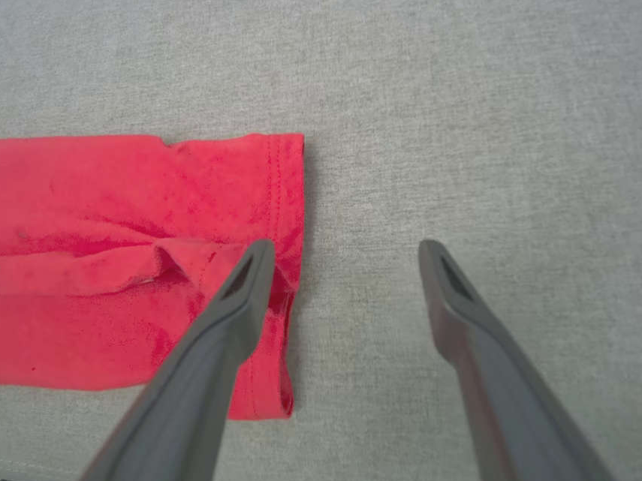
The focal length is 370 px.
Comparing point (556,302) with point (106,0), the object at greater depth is point (106,0).
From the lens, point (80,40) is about 25.2 cm away.
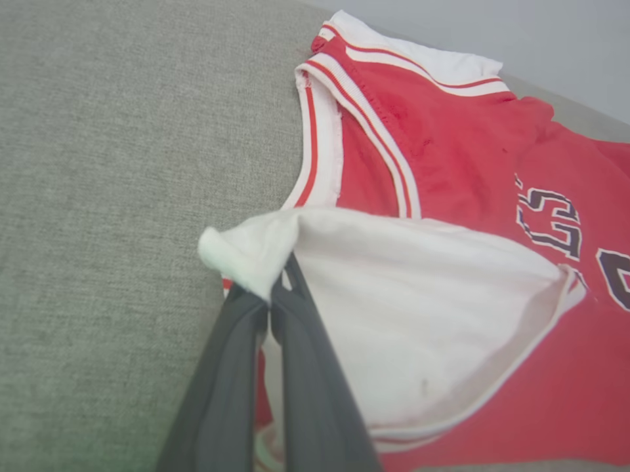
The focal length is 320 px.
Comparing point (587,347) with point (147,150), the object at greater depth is point (587,347).
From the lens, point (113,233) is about 12.0 cm away.
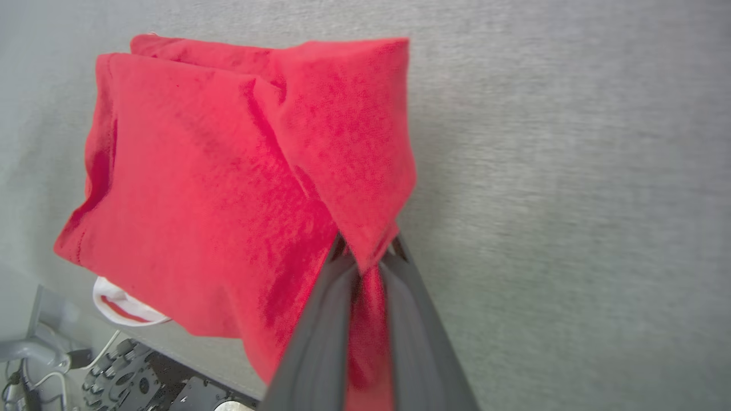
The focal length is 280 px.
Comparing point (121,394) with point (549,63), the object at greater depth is point (121,394).
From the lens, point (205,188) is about 13.5 cm away.
